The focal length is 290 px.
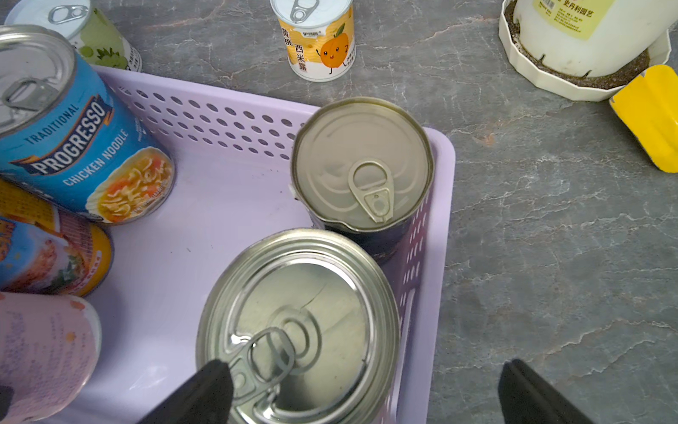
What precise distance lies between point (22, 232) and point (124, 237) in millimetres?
69

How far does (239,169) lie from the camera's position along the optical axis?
0.911 feet

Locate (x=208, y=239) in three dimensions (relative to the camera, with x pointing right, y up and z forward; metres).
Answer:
(-0.112, -0.023, 0.259)

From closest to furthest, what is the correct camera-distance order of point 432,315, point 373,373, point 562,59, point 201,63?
point 373,373
point 432,315
point 562,59
point 201,63

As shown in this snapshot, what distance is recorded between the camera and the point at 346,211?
0.141 metres

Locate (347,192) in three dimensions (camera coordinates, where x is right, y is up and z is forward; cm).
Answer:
(0.5, 0.9, 14.4)

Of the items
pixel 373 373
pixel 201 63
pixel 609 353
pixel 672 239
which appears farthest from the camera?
pixel 201 63

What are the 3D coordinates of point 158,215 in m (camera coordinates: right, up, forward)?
(-0.160, -0.003, 0.272)

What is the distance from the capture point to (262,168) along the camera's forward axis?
0.897 feet

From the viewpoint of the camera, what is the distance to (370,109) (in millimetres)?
158

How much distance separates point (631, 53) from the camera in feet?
0.807

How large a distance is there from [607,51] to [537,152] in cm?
10.4

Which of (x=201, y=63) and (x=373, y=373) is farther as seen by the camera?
(x=201, y=63)

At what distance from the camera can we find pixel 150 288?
25.1 cm

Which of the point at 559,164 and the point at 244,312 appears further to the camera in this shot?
the point at 559,164

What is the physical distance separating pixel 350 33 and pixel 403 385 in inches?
11.09

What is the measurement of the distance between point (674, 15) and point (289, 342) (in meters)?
0.371

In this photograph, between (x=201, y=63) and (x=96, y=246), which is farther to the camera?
(x=201, y=63)

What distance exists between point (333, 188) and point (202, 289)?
6.46 inches

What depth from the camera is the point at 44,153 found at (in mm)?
189

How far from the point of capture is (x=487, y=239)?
0.771ft

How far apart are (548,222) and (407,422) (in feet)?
0.652

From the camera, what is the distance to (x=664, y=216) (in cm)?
22.5
